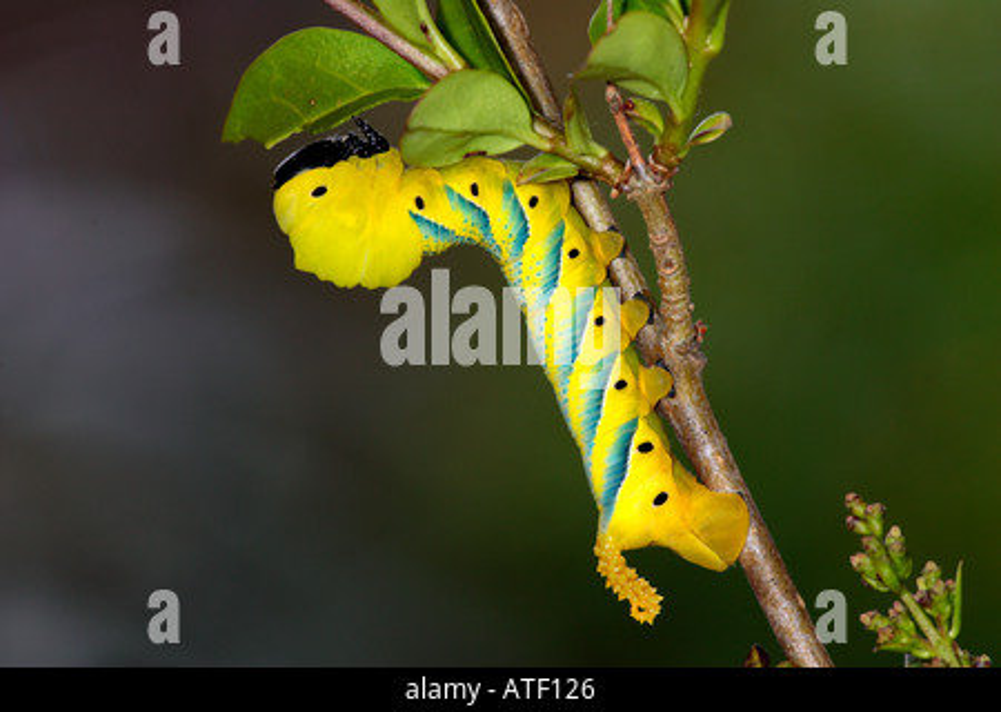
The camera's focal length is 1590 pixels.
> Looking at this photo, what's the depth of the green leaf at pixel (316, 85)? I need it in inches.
11
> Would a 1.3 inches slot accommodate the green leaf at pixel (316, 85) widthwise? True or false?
true
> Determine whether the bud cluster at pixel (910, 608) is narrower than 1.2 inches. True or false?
true
